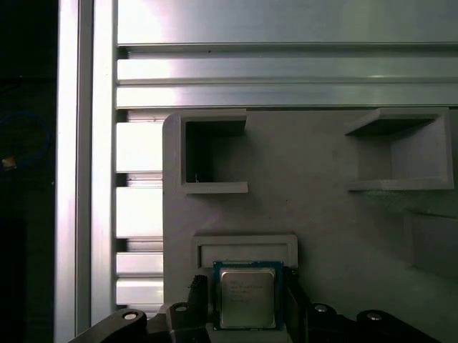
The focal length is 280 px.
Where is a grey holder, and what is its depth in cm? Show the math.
Position in the image: (404, 150)
Edge pixels: (358, 149), (450, 148)
Size in the image = sqrt((450 - 358)^2 + (149 - 148)^2) = 92 px
Physical size: about 4.6 cm
Depth = focal length * physical size / size in the image = 280 * 4.6 / 92 = 14.0 cm
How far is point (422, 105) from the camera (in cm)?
17.5
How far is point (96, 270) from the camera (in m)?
0.173
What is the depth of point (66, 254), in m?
0.172
